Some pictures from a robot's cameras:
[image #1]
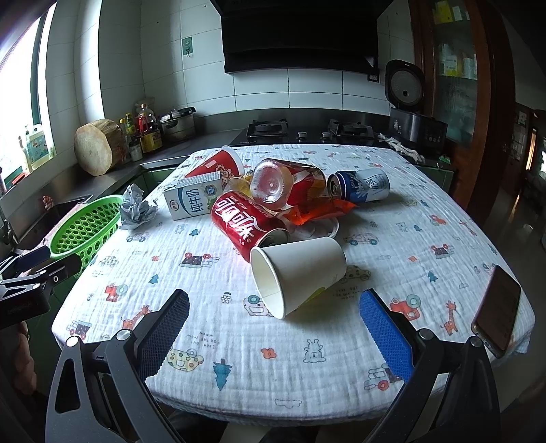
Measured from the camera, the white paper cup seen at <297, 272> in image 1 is 18.1 cm away.
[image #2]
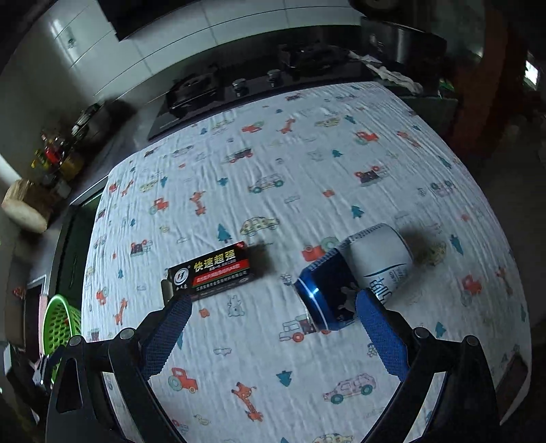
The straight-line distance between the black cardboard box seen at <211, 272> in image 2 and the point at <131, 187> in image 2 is 33.5 cm.
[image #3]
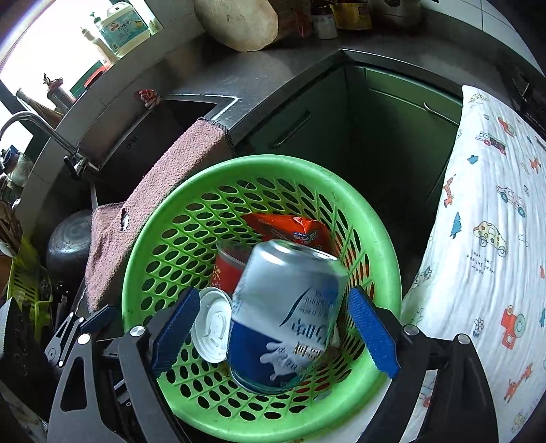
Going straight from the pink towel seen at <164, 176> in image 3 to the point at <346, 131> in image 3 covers 51.3 cm.
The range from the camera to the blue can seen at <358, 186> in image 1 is 32.8 cm.
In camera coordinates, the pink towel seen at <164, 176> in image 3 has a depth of 29.0 cm.
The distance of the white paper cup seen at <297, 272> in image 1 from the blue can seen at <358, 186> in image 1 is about 22.3 cm.
